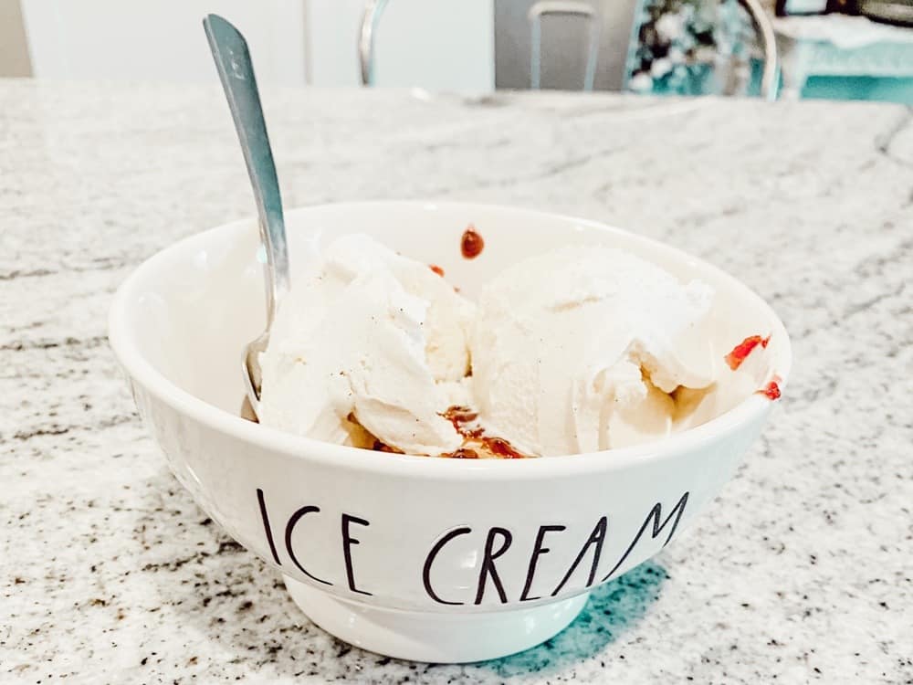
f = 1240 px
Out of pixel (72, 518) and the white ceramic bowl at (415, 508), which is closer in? white ceramic bowl at (415, 508)
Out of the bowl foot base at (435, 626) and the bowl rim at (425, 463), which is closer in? bowl rim
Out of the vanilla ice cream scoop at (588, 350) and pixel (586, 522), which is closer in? pixel (586, 522)
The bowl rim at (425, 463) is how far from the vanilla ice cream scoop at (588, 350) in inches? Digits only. 3.3
